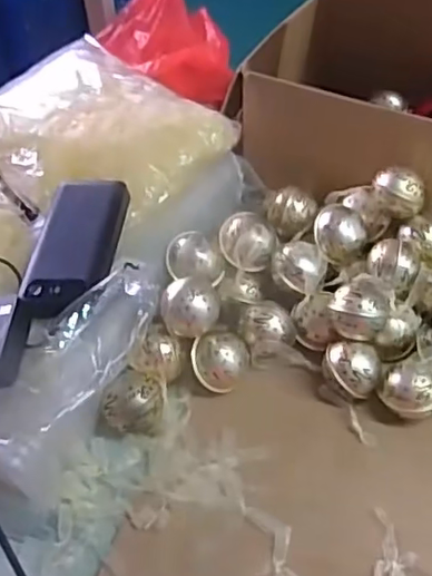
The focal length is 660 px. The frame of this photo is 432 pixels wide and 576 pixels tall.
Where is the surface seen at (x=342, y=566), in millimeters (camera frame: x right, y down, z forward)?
(102, 224, 518)

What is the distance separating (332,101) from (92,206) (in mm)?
260

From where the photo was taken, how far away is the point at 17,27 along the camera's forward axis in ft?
7.461

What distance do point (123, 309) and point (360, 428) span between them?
24.7 centimetres

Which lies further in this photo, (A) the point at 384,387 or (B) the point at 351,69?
(B) the point at 351,69

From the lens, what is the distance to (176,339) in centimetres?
62.6

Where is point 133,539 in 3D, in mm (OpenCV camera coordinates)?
(-67, 206, 541)

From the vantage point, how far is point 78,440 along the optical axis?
1.906ft

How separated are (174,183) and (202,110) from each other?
0.087 meters

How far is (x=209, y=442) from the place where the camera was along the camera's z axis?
1.969 feet

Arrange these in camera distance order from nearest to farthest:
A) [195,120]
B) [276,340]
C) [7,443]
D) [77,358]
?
[7,443], [77,358], [276,340], [195,120]

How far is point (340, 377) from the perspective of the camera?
1.973 feet

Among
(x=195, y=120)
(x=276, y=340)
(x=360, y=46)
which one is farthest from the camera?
(x=360, y=46)

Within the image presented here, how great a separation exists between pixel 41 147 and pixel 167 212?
153 millimetres

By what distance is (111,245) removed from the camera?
2.093 feet

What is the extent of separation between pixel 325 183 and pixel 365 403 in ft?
0.812

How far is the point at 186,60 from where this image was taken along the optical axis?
0.865 meters

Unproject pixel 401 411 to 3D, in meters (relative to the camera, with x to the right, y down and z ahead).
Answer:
(0.171, 0.114, 0.592)

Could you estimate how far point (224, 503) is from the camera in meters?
0.553

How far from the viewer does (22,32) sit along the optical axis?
2.291 metres

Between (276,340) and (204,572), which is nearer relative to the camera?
(204,572)

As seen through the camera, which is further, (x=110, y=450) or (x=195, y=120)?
(x=195, y=120)

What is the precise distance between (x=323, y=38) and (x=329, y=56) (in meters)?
0.024
